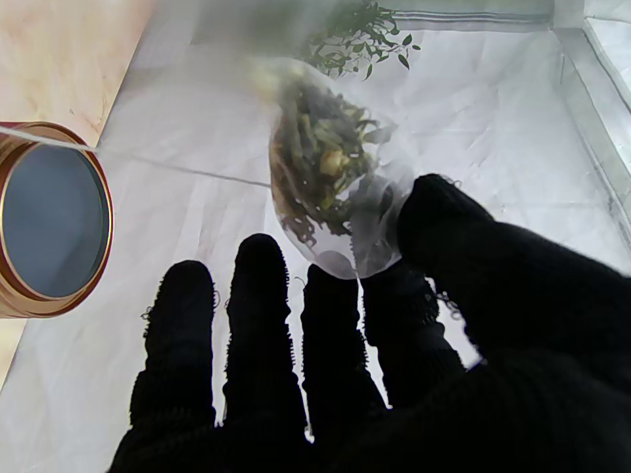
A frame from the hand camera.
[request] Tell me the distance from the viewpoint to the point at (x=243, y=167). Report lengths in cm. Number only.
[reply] 49.9
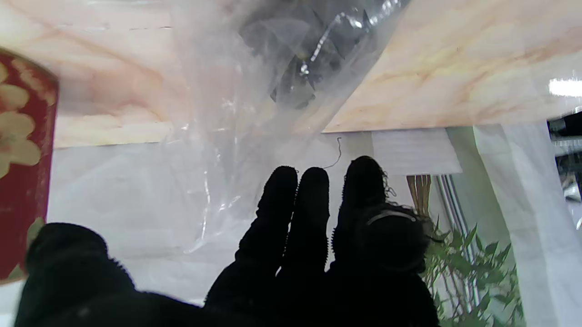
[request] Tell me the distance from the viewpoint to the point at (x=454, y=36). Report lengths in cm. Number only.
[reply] 21.4
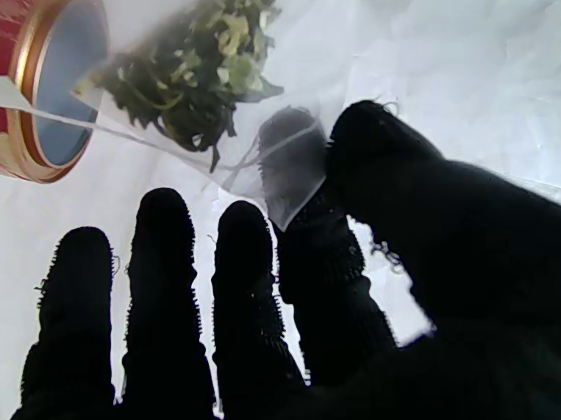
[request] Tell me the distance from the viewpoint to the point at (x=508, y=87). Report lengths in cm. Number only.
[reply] 57.3
